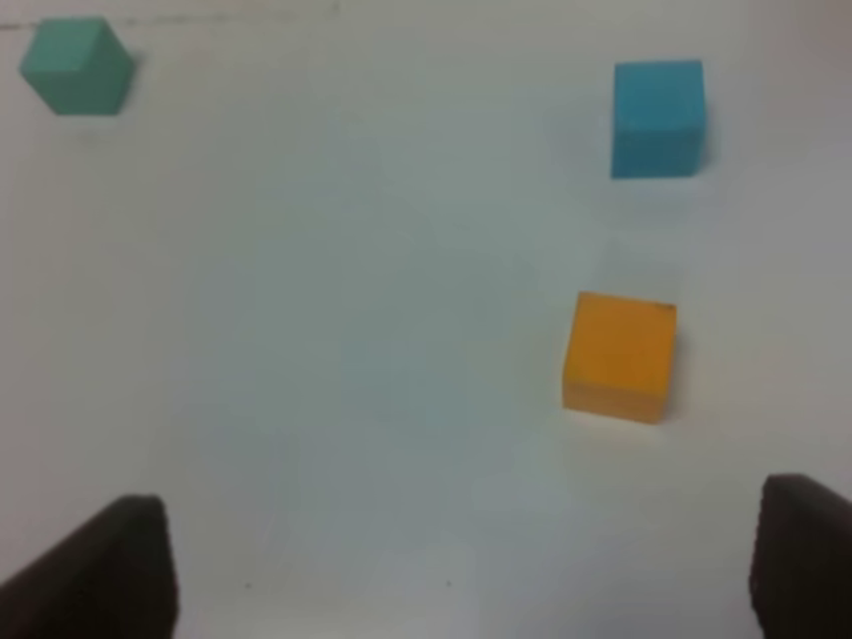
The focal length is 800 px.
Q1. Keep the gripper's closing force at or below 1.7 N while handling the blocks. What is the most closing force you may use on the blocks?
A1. 1.7 N

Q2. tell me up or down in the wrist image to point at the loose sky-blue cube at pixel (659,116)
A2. up

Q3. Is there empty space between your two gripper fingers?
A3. Yes, there is.

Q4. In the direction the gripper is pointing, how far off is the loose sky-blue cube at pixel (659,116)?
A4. about 0.27 m

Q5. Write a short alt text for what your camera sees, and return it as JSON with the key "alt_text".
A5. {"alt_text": "Three coloured cubes spread out on a pale surface, with dark gripper fingers at the bottom corners."}

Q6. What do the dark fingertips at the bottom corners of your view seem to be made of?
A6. Dark rubber or plastic

